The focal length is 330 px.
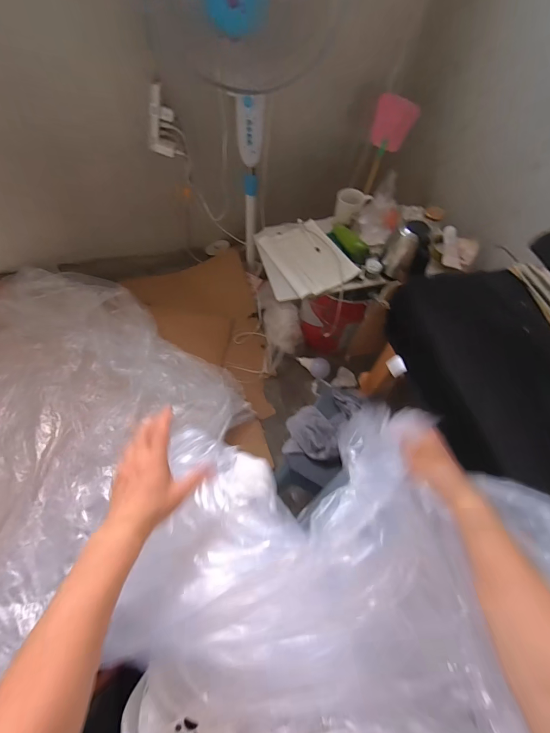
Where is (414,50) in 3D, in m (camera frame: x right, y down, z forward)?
(0.416, -0.944, 0.997)

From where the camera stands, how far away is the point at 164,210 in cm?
145.2

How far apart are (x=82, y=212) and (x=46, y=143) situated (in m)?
0.261

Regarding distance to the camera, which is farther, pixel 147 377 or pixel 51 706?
pixel 147 377

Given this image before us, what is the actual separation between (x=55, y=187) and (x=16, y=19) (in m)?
0.478

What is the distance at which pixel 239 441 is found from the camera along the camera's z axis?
1115 millimetres

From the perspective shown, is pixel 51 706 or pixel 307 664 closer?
pixel 51 706

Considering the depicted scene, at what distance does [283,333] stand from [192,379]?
367mm

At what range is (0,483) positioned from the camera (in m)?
0.973

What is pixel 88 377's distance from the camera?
117.1 centimetres

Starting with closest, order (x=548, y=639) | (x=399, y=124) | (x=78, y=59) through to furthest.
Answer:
(x=548, y=639) → (x=399, y=124) → (x=78, y=59)

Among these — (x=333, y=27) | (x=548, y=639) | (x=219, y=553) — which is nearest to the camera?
(x=548, y=639)

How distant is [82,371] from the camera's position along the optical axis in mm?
1179

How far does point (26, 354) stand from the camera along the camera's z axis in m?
1.184

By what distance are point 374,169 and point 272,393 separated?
2.660 ft

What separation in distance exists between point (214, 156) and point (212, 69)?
240mm

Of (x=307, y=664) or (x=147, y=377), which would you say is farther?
(x=147, y=377)

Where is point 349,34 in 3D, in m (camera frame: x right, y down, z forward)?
(0.237, -1.060, 1.065)

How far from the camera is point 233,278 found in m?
1.426

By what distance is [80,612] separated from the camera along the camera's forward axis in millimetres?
297

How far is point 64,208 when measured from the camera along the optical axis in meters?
1.405

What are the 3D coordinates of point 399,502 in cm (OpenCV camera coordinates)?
(13.0, 14.2, 34.7)

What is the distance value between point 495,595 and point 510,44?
116.5cm
